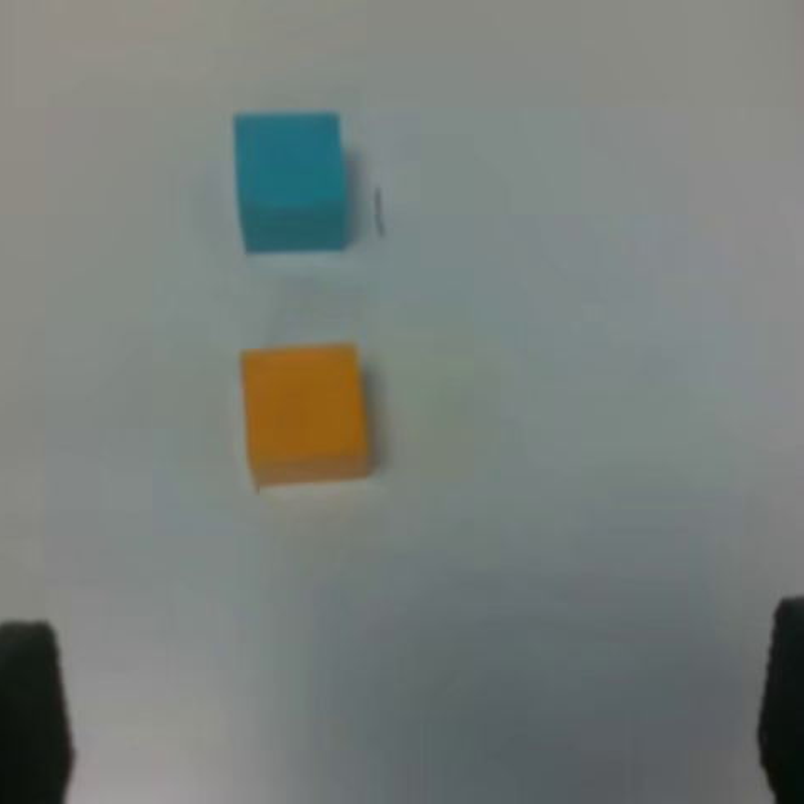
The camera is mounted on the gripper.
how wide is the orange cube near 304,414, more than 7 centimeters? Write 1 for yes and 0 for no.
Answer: 0
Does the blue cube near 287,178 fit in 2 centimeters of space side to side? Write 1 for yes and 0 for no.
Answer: 0
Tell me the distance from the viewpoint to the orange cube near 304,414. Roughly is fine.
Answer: about 34 centimeters
